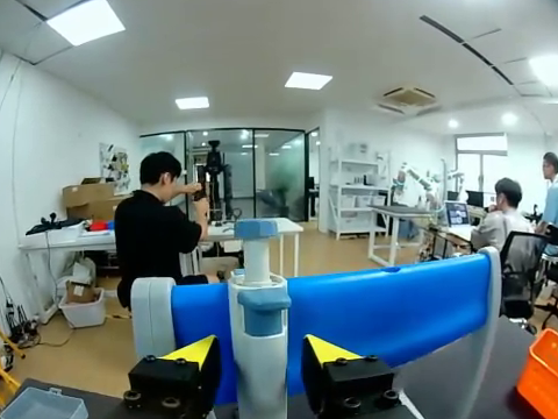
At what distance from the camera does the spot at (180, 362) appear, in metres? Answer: 0.07
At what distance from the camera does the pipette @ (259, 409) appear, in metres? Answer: 0.08
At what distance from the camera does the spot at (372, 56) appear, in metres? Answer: 2.37
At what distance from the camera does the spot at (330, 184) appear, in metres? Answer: 4.71
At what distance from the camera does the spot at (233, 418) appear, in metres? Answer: 0.25
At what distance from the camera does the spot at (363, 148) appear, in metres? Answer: 4.53
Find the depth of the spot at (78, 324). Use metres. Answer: 1.34
